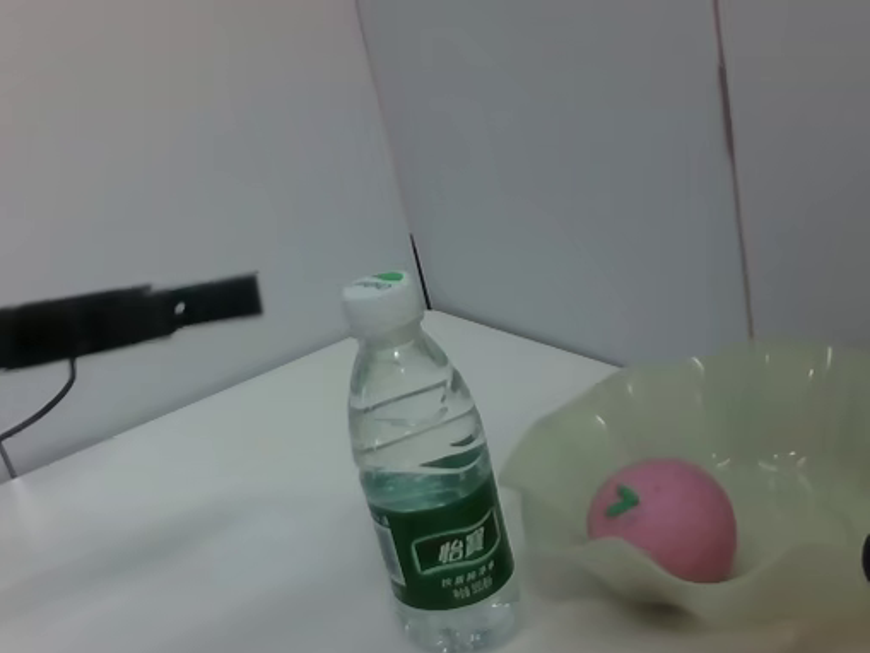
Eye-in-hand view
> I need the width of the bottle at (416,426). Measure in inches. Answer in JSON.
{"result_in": 2.3}
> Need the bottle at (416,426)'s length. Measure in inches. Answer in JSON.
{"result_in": 7.1}
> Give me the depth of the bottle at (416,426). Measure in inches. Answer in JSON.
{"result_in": 17.5}
